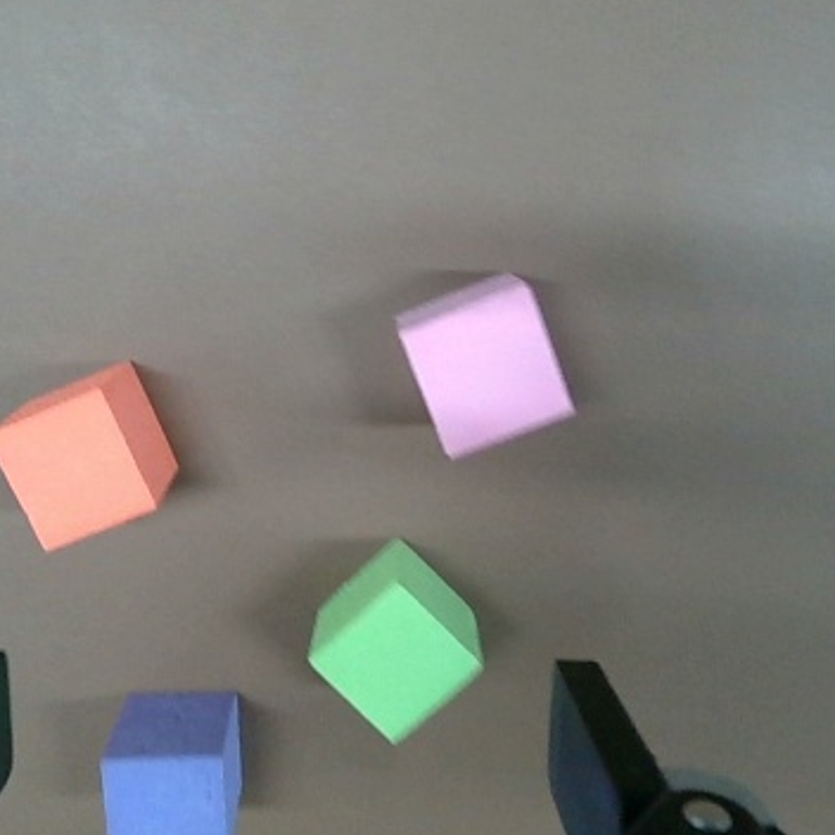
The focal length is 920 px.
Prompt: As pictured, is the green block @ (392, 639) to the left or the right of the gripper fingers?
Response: right

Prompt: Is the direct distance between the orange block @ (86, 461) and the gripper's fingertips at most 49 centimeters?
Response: yes

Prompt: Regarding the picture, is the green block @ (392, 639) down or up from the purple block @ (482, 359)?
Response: down

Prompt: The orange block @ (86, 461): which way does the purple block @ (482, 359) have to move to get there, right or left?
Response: left

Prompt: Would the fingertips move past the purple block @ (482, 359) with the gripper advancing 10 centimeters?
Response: no

